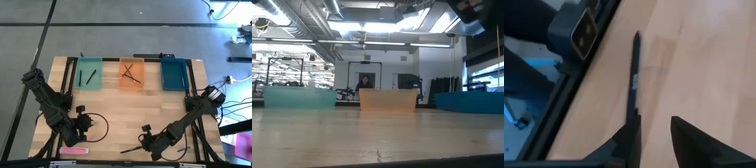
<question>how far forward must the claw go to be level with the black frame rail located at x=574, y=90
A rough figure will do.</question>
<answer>approx. 10cm</answer>
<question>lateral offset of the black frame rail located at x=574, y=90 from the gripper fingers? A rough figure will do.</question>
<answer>left: 9cm</answer>
